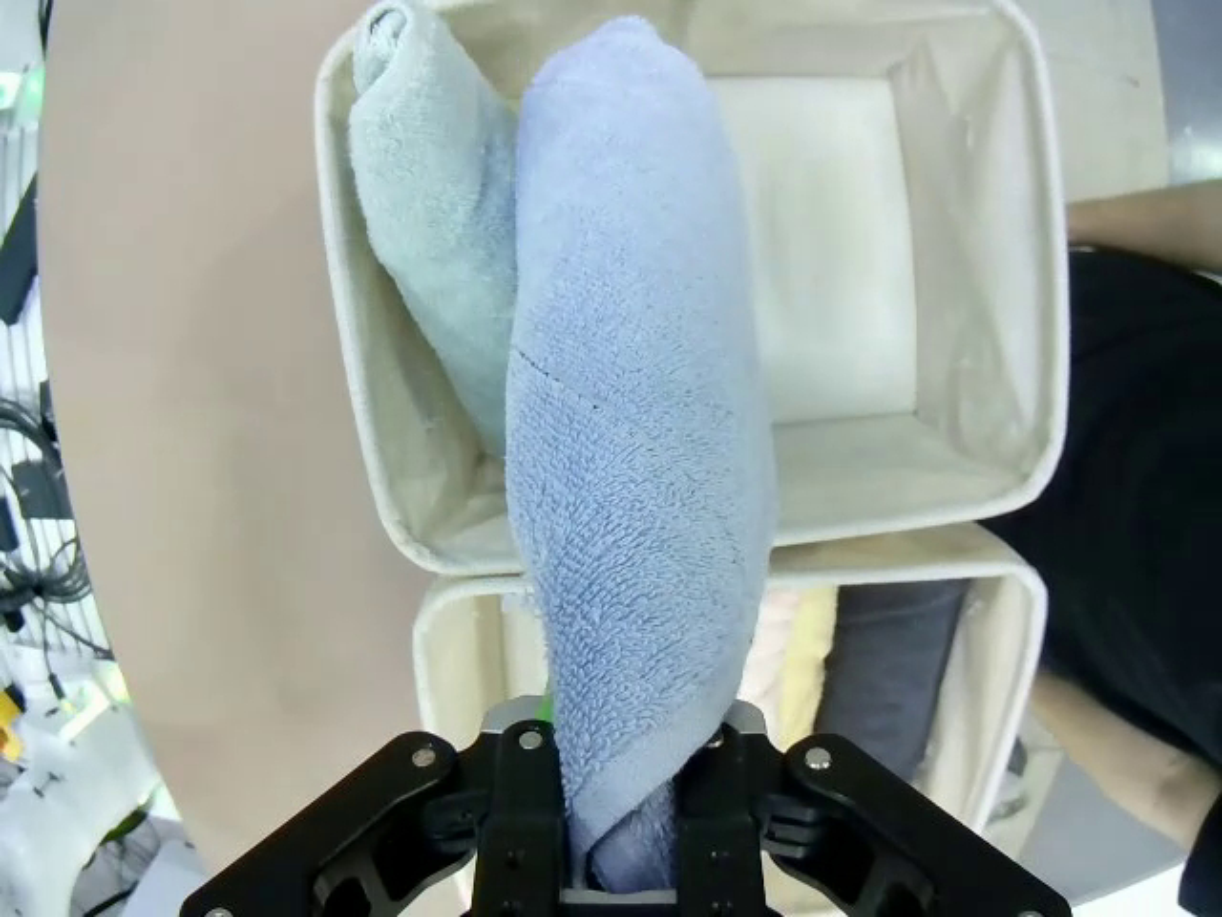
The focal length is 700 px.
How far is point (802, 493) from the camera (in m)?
0.293
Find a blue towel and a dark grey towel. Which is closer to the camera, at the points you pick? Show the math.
Blue towel: at (638, 463), depth ≈ 11.9 cm
Dark grey towel: at (888, 658), depth ≈ 34.8 cm
Depths: 11.9 < 34.8
Answer: blue towel
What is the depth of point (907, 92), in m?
0.307
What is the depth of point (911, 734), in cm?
36.1
